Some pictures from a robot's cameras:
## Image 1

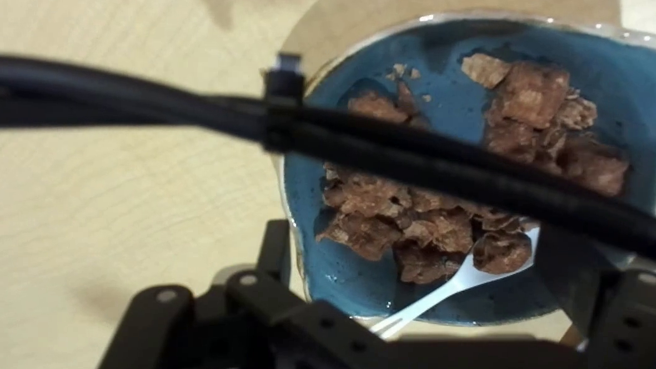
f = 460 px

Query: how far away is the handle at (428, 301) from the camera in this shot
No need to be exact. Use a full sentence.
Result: From where the picture was taken, the handle at (428, 301) is about 0.28 meters away.
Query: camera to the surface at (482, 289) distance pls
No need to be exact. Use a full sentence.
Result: The range from the camera to the surface at (482, 289) is 0.28 meters.
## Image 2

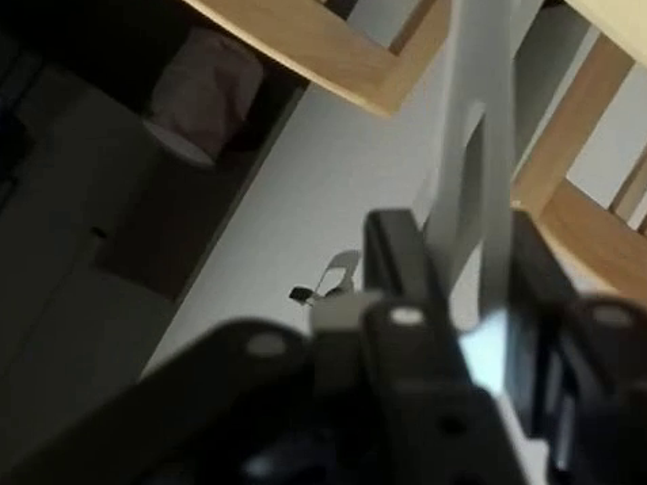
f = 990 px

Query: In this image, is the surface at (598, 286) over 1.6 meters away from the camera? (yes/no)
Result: No
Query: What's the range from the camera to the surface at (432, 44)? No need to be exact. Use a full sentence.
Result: The estimated depth of the surface at (432, 44) from the camera is 0.92 meters.
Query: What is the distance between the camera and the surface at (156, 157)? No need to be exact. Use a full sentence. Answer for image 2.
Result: The surface at (156, 157) lies at roughly 4.84 meters from the camera.
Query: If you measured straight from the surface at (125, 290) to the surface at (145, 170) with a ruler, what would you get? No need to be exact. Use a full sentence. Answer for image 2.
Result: The direct distance between the surface at (125, 290) and the surface at (145, 170) works out to 0.60 meters.
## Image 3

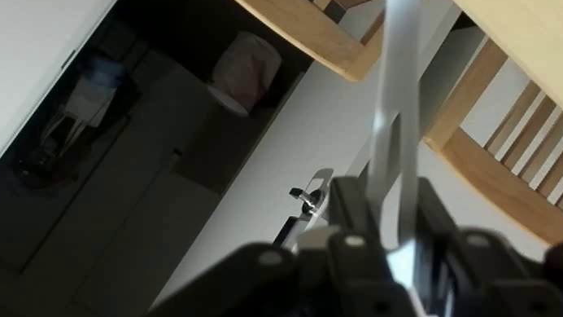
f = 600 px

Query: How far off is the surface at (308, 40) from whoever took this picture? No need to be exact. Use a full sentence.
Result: The camera's distance to the surface at (308, 40) comes out to 0.90 meters.
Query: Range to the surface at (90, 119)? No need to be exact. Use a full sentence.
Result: By my estimate, the surface at (90, 119) is 3.67 meters from the camera.
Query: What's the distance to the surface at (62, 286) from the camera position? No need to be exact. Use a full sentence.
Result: The camera sees the surface at (62, 286) at a depth of 4.77 meters.
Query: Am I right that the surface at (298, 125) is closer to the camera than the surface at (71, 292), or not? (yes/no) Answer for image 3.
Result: Yes
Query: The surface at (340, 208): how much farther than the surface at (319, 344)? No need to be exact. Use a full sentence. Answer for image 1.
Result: Along the optical axis, the surface at (340, 208) is offset behind the surface at (319, 344) by 0.19 meters.
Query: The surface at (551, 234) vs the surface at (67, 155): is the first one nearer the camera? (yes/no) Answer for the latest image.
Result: Yes
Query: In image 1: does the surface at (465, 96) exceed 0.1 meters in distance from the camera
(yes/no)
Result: Yes
